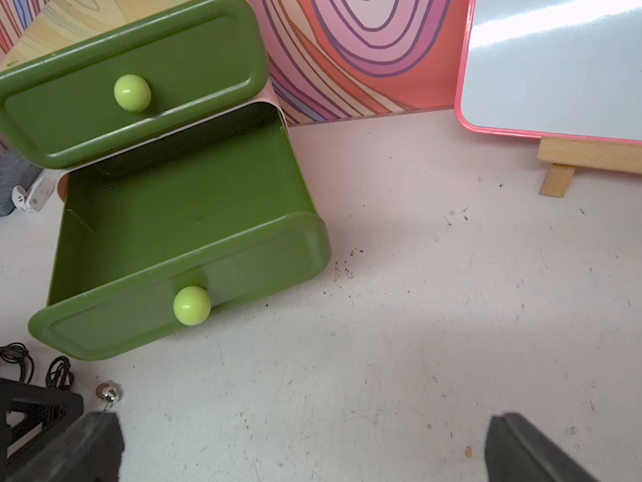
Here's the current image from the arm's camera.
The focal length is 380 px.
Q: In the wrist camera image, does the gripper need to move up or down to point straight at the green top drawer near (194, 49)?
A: up
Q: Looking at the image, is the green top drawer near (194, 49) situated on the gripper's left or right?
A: left
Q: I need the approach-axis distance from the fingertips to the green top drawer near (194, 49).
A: 24.2 cm
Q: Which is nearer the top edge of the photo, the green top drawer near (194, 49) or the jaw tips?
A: the green top drawer near (194, 49)
